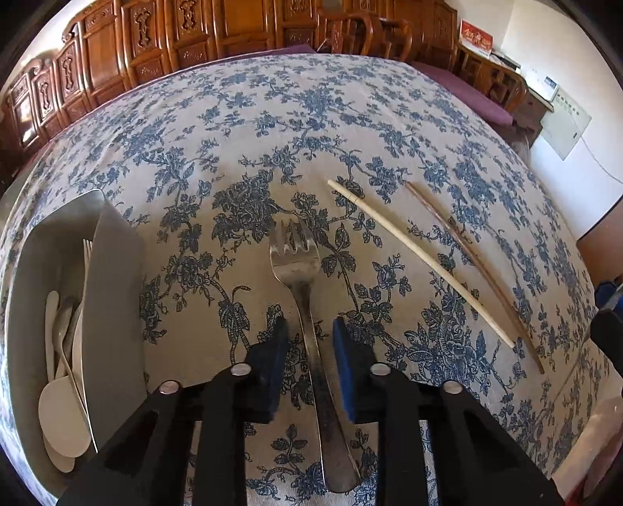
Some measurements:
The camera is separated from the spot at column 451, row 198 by 18.6cm.
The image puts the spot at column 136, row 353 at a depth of 11.0cm.
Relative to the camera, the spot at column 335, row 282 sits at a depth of 14.5cm.
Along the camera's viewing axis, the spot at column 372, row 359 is 8.6cm out.
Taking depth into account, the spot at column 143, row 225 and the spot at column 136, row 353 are 10.3cm apart.
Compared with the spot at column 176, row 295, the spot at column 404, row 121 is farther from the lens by 11.0cm.
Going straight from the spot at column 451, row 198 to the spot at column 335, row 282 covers 14.1cm.
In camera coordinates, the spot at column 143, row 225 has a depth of 15.8cm.
